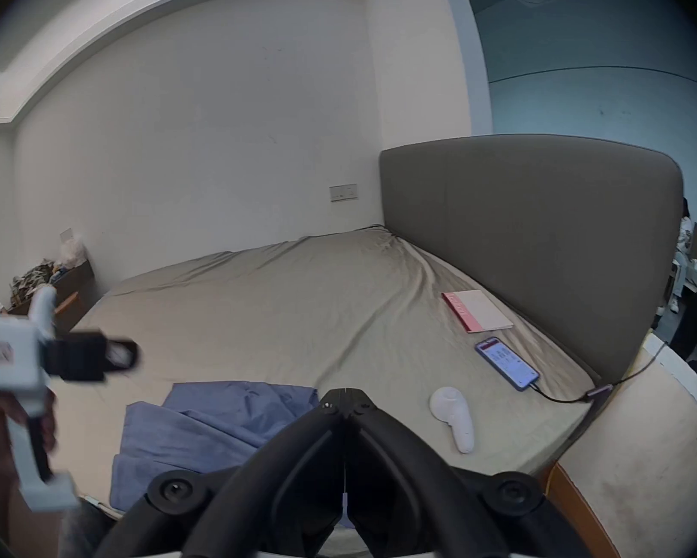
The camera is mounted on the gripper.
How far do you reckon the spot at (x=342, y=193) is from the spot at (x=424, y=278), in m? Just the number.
0.872

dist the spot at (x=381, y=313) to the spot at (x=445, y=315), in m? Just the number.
0.188

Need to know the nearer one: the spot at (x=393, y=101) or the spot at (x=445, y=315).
spot at (x=445, y=315)

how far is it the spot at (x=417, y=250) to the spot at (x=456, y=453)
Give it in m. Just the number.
0.939

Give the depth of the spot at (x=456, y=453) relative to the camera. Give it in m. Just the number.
0.312

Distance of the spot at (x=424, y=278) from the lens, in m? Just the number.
0.878

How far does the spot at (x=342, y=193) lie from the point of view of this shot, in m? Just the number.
1.483

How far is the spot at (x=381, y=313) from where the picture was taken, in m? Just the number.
0.703

